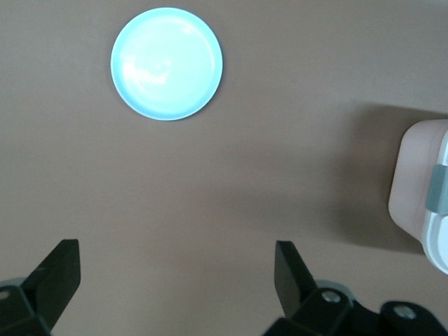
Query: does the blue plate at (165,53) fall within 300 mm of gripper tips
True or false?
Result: false
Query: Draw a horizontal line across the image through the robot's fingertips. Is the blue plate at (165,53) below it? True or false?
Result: false
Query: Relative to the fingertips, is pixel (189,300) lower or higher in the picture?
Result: lower
